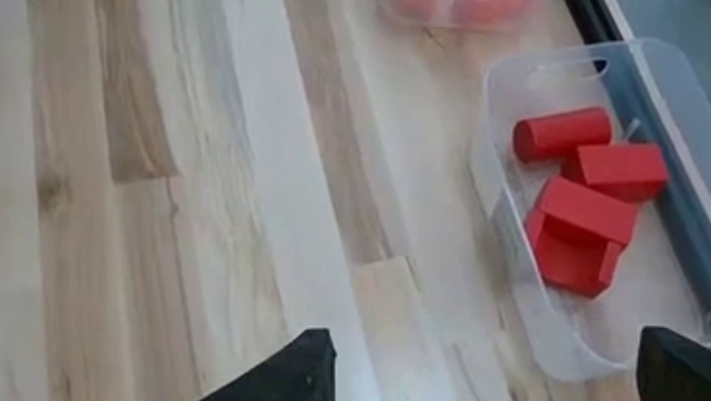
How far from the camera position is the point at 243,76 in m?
0.46

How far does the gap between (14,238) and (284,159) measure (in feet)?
0.55

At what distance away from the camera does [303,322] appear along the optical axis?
0.38 m

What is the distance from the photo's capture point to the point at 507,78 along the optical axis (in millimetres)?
470

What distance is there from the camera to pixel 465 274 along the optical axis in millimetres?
395

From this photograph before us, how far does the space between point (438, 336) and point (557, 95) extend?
21.3cm

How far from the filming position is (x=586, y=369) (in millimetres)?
330

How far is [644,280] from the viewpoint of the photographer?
15.68 inches

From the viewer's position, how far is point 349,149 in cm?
43.5

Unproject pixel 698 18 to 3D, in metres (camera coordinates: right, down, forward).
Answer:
(0.970, -0.517, 1.711)

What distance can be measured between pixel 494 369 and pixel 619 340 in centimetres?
8.6

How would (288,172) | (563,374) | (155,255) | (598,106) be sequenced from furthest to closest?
(598,106) → (288,172) → (155,255) → (563,374)

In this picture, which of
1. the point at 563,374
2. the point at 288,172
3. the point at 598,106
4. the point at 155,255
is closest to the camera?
the point at 563,374

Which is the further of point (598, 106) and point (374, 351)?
point (598, 106)

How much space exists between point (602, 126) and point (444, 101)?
0.372 ft

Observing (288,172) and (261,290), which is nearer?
(261,290)

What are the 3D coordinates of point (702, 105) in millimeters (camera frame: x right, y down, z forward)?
(217, -60, 375)

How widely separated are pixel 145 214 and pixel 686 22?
69.06 inches

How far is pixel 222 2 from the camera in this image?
0.49 m

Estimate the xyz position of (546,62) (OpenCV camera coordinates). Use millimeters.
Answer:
(142, -102, 460)

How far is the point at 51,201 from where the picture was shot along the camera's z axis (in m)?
0.40

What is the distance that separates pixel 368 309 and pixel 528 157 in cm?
15.3

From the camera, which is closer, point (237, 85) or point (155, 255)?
point (155, 255)
